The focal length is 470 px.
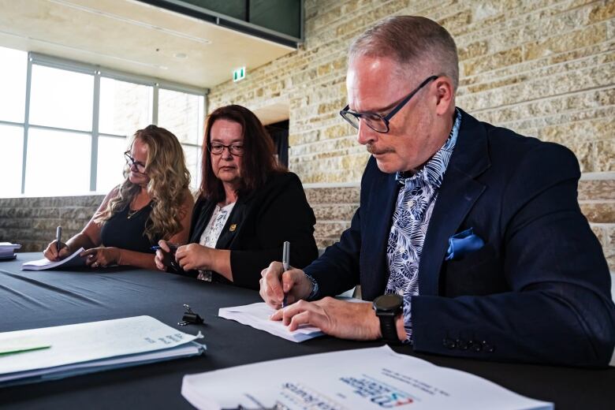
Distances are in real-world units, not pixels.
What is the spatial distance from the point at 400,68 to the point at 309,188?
2.04 meters

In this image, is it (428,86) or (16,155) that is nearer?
(428,86)

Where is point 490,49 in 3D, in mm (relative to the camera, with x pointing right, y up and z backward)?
(1827, 1559, -4680)

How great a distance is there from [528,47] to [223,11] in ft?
12.8

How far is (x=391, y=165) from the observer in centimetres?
120

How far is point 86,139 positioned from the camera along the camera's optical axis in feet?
27.3

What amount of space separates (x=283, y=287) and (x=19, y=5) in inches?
266

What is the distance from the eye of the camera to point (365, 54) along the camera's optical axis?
3.61 feet

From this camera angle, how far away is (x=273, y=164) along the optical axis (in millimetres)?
2074

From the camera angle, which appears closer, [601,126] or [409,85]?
[409,85]

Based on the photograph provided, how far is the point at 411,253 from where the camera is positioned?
124cm

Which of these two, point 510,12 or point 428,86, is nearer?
point 428,86

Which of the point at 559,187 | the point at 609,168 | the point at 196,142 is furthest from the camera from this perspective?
the point at 196,142

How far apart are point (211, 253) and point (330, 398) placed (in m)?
1.19

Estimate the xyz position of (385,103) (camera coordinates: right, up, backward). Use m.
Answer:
(0.18, 0.24, -1.11)

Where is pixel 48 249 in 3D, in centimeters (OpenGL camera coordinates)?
(-117, -20, -211)

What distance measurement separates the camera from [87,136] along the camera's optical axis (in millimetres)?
8320

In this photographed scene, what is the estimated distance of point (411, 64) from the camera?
1.10 meters

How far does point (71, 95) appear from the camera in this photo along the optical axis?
819cm

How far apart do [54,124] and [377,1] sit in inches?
225

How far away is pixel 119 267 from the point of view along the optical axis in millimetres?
2062

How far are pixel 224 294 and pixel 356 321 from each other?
608 millimetres

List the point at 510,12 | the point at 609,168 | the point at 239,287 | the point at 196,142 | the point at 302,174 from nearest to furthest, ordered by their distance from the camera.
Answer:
the point at 239,287 < the point at 609,168 < the point at 510,12 < the point at 302,174 < the point at 196,142
